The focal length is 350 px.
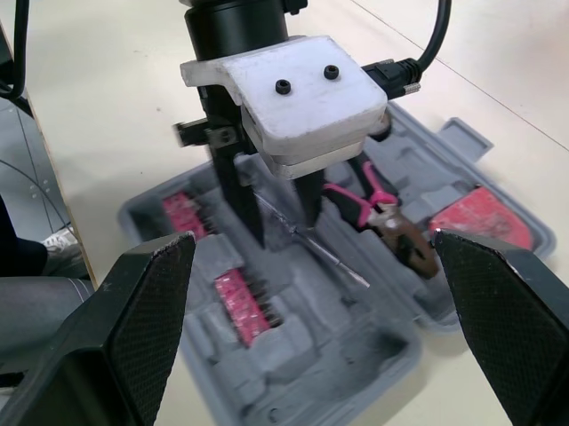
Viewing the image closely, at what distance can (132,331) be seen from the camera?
0.204 feet

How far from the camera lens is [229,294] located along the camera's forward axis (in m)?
0.222

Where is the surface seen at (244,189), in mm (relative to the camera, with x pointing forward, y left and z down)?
(226, 27, -17)

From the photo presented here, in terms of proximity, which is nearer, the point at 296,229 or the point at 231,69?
the point at 231,69

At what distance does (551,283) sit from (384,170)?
0.218 m

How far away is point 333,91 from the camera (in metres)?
0.126

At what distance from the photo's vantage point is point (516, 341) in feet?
0.220

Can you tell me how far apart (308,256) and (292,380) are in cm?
7.8

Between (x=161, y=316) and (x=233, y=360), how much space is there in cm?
14.6

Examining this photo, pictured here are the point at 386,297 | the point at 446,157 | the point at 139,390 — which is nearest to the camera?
the point at 139,390

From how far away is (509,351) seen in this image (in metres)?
0.069

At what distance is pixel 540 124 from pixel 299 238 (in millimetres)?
256

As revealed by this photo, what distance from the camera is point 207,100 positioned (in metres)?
0.180

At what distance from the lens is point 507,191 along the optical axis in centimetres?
27.3

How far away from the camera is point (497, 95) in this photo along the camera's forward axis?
1.119 ft

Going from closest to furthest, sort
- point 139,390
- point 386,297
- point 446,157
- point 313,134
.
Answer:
point 139,390
point 313,134
point 386,297
point 446,157

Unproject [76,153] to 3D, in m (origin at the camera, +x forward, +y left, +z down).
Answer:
(0.316, 0.192, -0.056)

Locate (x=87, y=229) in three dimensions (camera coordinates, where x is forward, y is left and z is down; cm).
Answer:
(27.2, 15.7, 1.1)

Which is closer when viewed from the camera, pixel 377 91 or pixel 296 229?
pixel 377 91

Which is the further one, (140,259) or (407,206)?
(407,206)

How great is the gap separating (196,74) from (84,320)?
0.430 feet

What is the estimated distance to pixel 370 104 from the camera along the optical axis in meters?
0.123
